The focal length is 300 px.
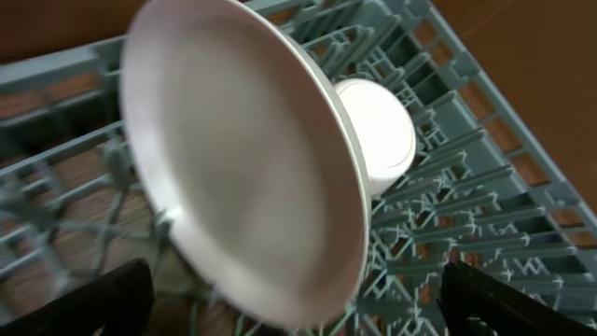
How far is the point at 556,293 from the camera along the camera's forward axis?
0.387 metres

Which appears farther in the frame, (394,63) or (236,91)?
(394,63)

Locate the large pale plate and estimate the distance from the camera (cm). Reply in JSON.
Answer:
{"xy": [234, 159], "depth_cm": 18.1}

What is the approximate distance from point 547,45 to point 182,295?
0.543 meters

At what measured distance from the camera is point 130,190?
0.799ft

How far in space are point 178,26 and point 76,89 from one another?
0.095 m

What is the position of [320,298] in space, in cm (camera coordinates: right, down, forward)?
(1.3, 6.9, 15.8)

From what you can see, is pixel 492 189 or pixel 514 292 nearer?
pixel 514 292

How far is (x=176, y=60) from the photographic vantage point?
0.547ft

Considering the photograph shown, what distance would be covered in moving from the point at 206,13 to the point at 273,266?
146 mm

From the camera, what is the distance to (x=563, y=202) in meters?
0.360

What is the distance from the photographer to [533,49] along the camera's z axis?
429 mm

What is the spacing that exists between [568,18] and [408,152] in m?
0.329

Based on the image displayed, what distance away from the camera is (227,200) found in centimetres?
20.1

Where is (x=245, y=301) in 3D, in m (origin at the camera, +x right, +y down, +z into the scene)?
(-0.033, 0.089, 0.199)

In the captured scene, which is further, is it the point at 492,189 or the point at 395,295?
the point at 492,189

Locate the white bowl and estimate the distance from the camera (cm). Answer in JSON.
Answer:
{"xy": [382, 126], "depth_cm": 26.6}

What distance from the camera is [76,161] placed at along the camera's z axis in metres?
0.235

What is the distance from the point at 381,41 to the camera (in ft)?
1.326
